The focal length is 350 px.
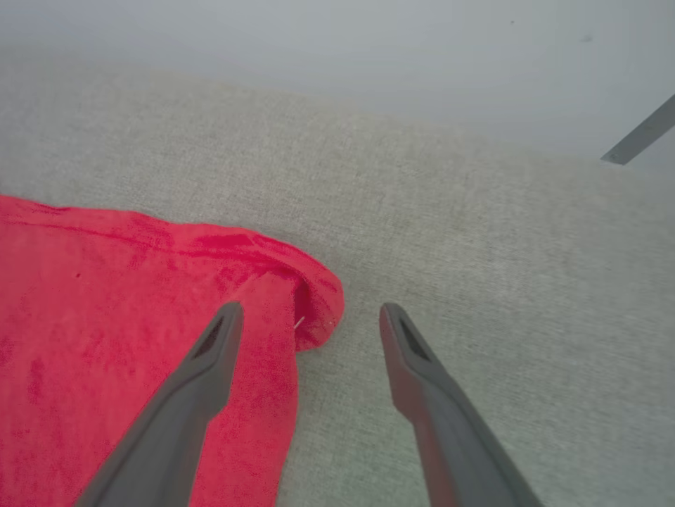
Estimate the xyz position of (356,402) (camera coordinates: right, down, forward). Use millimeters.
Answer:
(9, 72, 170)

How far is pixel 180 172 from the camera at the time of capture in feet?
0.680

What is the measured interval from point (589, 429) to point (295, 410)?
0.472 ft

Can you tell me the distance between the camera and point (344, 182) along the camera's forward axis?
0.701 ft

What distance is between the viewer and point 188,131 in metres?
0.221

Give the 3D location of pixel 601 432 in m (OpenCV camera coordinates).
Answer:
(0.129, 0.088, 0.177)

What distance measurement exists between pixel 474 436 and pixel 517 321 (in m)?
0.139

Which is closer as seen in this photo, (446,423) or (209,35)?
(446,423)

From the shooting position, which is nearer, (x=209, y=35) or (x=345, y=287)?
(x=345, y=287)

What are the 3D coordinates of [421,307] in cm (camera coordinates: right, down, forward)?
(4.4, 2.8, 18.8)

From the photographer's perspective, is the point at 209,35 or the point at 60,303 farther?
the point at 209,35

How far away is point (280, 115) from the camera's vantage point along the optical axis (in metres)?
0.234

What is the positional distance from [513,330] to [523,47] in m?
0.273

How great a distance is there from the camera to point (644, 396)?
185mm

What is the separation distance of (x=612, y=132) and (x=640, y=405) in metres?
0.323

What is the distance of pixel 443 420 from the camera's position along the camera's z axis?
0.074m

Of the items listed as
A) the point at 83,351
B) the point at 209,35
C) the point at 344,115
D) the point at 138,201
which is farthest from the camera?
the point at 209,35

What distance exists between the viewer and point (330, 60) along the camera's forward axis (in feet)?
1.240

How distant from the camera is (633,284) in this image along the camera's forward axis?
0.677 feet

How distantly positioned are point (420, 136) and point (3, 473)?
28.8cm

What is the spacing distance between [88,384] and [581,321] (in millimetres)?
254

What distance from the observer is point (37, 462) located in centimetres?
14.1

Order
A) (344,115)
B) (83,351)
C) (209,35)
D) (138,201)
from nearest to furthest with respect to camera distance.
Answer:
(83,351)
(138,201)
(344,115)
(209,35)
